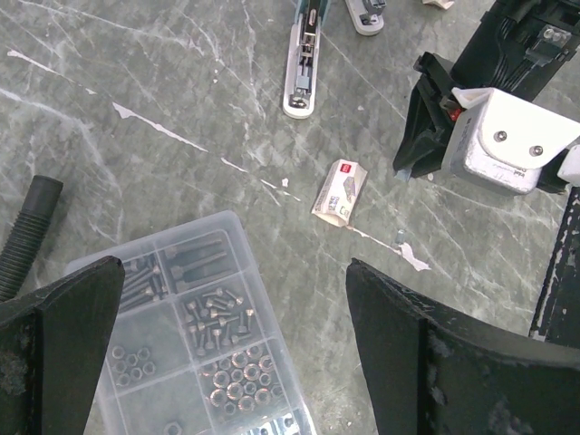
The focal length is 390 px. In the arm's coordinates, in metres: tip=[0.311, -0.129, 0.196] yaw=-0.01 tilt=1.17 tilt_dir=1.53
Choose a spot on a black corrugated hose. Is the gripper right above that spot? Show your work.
Black corrugated hose: pixel (4, 281)
Where the gripper would land: (227, 298)
Gap right in the image ≈ -0.171 m
Gap up in the image ≈ 0.011 m
Image right, in the arm's axes = (cos(yaw), sin(yaw)) = (cos(-0.01), sin(-0.01)) = (1.000, -0.010)
Image up, in the arm's axes = (-sin(yaw), cos(yaw)) = (0.010, 1.000)
Move = gap right × image right + gap up × image up = -0.171 × (1.000, -0.010) + 0.011 × (0.010, 1.000) = (-0.171, 0.013) m
Goal = tip + move = (0.311, -0.129) + (-0.171, 0.013) = (0.140, -0.116) m
Distance to move = √((-0.171)² + 0.013²) = 0.171 m
Lined up (within 0.02 m)? 0.171 ≥ 0.02, so no
